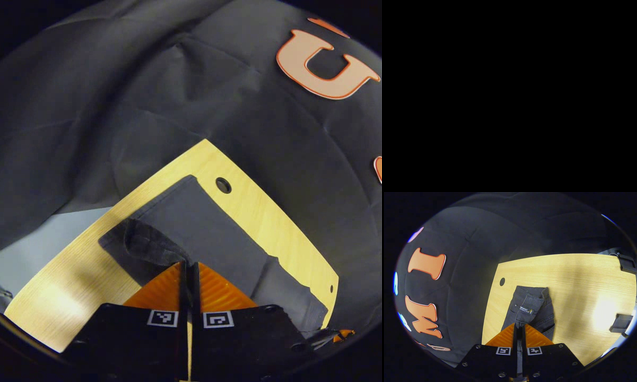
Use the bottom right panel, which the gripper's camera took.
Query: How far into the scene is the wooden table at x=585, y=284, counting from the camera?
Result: 17.8 cm
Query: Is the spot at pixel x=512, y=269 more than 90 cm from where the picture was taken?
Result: no
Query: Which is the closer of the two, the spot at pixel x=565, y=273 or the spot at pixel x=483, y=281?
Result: the spot at pixel x=565, y=273
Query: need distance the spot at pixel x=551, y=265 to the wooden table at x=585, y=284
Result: 16.2 cm
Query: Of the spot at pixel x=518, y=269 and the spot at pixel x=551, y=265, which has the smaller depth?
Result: the spot at pixel x=551, y=265
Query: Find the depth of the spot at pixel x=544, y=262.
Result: 32.8 cm
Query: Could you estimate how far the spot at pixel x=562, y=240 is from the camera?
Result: 59.5 cm
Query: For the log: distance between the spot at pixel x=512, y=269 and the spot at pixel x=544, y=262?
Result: 22.2 cm
